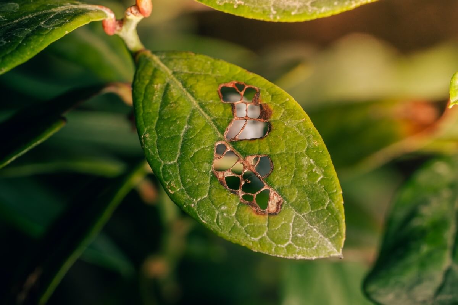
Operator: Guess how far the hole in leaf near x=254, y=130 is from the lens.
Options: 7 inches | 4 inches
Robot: 4 inches
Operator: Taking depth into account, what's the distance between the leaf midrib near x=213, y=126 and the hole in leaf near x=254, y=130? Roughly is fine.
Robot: 1 inch
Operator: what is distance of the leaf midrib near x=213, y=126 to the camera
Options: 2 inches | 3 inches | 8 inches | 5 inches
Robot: 3 inches
